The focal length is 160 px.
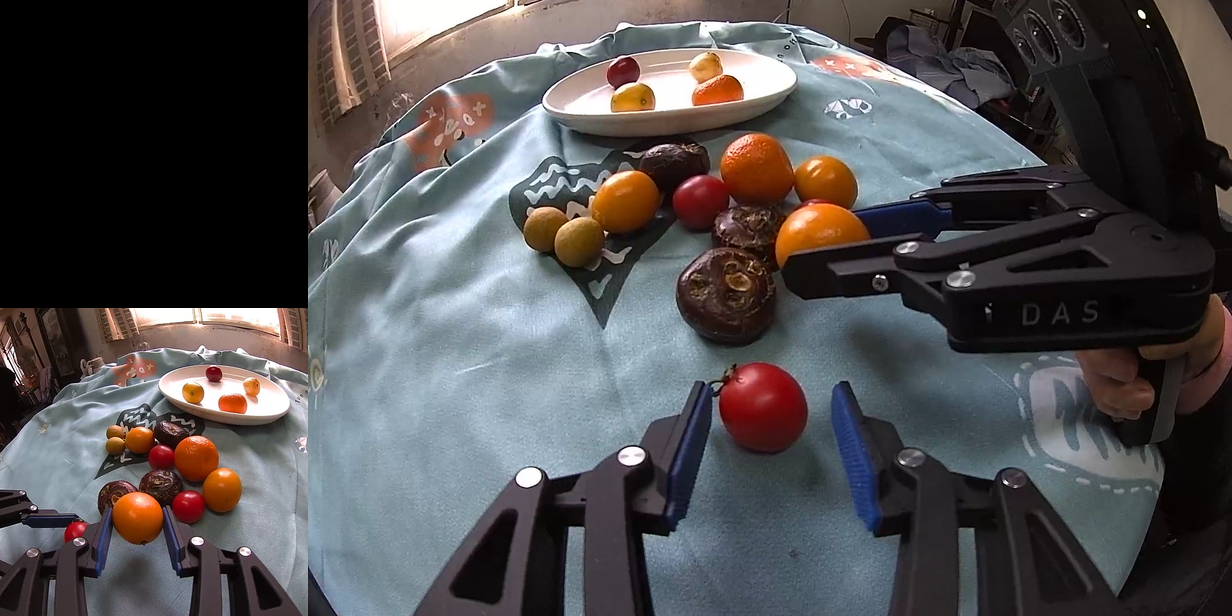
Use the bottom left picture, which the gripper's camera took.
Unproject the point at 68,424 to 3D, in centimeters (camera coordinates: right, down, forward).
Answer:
(-18.5, -8.5, 31.3)

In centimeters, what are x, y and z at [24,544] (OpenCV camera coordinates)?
(-16.1, 10.4, 13.7)

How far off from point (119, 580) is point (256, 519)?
13.3 cm

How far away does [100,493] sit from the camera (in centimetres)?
15.3

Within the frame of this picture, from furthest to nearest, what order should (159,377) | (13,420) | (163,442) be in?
(13,420) → (159,377) → (163,442)

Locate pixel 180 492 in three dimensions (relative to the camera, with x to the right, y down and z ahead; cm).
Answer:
(2.5, 2.8, 15.0)

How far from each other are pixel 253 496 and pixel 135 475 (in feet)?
0.437

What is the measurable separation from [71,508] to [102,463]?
7.4 cm

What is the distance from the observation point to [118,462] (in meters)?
0.212

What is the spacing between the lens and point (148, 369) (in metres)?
0.403

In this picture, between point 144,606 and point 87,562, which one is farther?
point 144,606

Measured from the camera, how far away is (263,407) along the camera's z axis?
236mm

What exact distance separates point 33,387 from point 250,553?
10.174 ft

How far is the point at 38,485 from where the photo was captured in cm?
20.6

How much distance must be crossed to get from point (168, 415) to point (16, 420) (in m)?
3.622

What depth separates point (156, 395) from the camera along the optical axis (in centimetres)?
29.8

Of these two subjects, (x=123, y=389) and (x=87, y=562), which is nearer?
(x=87, y=562)

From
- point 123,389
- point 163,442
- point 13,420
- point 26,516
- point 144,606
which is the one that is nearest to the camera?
point 144,606

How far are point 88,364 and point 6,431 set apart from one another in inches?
97.68

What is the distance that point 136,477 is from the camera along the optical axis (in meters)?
0.187

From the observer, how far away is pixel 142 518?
100mm

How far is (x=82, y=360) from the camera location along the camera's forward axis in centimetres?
105.2

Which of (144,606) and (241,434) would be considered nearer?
(144,606)
